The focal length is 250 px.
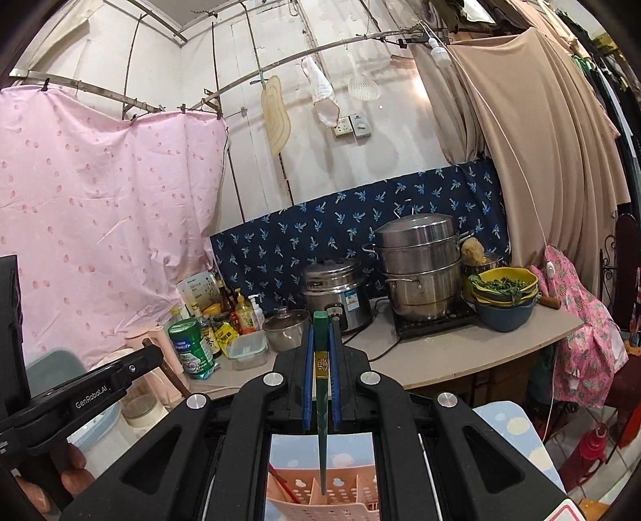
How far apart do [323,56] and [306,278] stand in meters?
1.22

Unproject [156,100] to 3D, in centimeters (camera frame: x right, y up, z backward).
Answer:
(-93.3, 95.1, -91.8)

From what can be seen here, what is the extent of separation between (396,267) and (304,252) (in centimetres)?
50.8

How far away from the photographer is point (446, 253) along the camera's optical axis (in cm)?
68.7

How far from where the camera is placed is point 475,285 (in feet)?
2.20

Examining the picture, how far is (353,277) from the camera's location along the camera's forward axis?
89.6 cm

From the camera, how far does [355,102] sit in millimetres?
1049

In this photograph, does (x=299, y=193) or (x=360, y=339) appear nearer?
(x=360, y=339)

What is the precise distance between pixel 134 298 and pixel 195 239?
0.45 metres

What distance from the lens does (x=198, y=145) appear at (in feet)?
3.34

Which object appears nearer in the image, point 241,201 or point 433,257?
point 433,257

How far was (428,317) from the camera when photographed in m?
0.74

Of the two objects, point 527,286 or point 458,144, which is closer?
point 527,286

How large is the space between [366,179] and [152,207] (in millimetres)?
990

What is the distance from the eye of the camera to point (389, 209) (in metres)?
1.03

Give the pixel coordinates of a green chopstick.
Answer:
(321, 421)

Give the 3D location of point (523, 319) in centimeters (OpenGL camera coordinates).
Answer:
(62.4, -15.6, -57.1)

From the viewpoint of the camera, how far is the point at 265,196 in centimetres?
122.7
